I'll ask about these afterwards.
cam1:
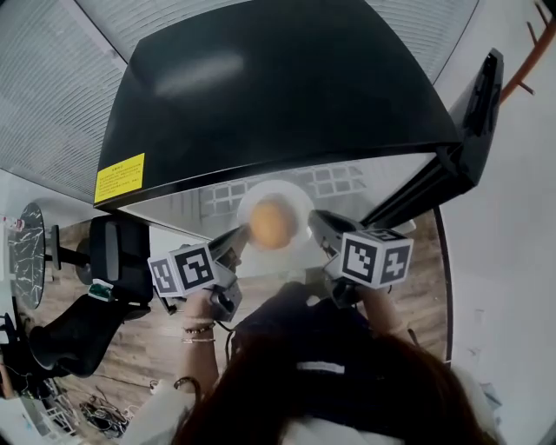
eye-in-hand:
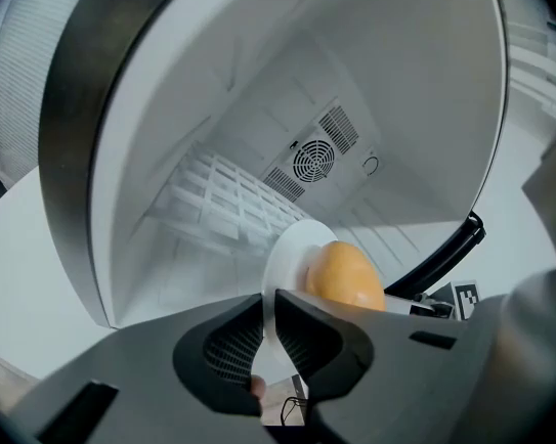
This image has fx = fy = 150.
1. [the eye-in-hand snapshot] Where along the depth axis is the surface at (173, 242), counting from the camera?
237 millimeters.
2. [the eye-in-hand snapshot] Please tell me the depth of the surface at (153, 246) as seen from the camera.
198 millimeters.
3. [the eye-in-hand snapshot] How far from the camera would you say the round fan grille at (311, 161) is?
254 millimeters.
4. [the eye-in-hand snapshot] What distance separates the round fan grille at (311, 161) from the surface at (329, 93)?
116 millimeters.
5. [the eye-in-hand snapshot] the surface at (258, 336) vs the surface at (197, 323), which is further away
The surface at (258, 336).
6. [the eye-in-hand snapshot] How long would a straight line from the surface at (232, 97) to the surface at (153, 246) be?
247 millimeters.
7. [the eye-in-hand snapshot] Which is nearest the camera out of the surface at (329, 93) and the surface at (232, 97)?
The surface at (232, 97).
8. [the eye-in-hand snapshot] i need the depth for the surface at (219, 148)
213 millimeters.
